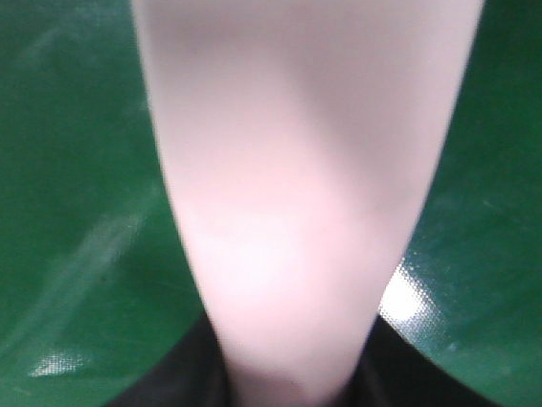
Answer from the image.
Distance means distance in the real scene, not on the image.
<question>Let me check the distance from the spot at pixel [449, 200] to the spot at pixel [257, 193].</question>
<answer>Around 2.8 inches.</answer>
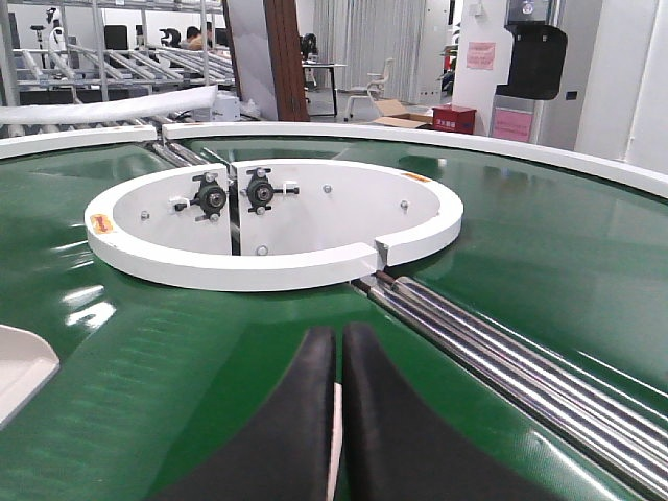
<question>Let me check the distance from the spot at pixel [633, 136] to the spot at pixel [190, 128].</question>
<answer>Around 109.1 inches.</answer>
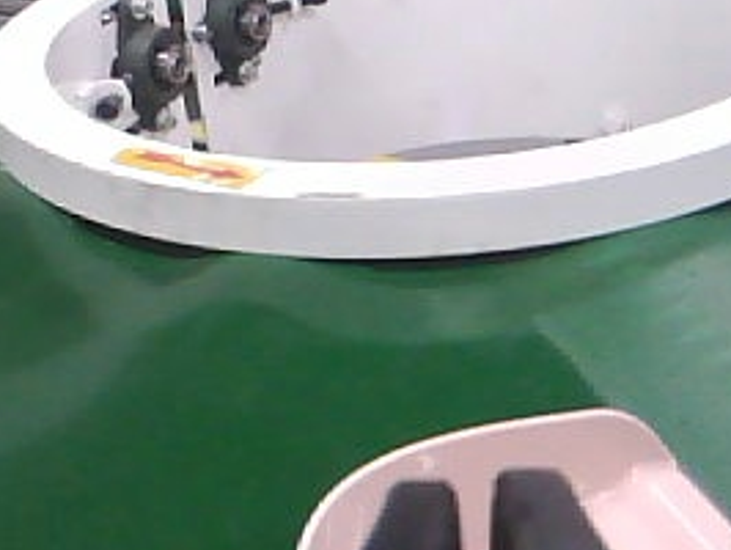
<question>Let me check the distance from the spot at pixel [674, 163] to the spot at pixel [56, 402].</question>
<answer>Around 11.6 inches.</answer>
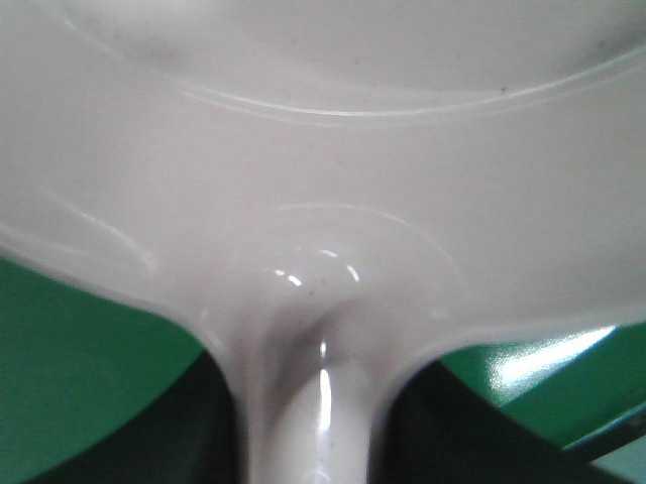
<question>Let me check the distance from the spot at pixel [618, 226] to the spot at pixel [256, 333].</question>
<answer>Around 3.3 inches.</answer>
